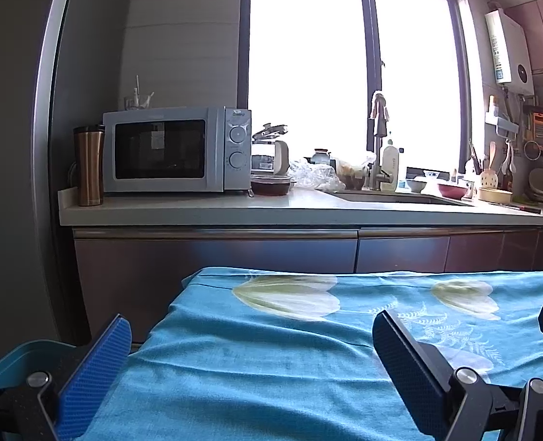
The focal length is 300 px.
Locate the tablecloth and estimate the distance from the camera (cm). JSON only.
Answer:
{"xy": [272, 402], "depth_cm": 21.4}

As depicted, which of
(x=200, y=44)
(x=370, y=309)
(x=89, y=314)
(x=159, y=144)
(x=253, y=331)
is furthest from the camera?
(x=200, y=44)

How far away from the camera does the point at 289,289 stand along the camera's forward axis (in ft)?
1.455

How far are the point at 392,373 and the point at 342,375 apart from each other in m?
0.193

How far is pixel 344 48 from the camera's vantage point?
1.315 meters

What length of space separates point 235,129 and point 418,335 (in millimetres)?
710

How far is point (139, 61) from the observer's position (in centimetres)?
103.0

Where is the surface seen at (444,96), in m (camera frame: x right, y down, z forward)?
(1.060, -0.753, 1.486)

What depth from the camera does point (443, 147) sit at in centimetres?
154.2

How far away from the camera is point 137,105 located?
3.027 feet

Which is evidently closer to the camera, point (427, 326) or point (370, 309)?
point (427, 326)

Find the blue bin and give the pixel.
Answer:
(4, 365)

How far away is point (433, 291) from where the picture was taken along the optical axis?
430 millimetres

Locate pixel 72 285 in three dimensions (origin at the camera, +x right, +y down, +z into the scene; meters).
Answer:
(-0.514, 0.167, 0.642)

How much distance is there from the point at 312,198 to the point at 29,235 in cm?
75.9

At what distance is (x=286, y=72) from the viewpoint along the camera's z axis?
1.293m

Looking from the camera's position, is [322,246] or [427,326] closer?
[427,326]

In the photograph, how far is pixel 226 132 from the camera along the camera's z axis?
82.7 cm

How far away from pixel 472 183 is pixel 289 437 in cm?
155.4
